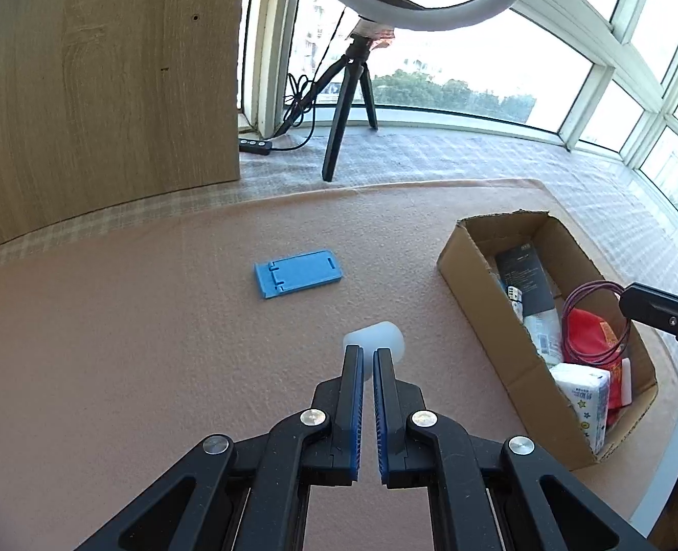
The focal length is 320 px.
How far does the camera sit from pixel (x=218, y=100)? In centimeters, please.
roughly 29.2 cm
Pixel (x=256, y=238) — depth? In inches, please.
roughly 12.3 in
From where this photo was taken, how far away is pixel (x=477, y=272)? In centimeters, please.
roughly 25.5 cm
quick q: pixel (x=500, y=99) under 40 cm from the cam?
no
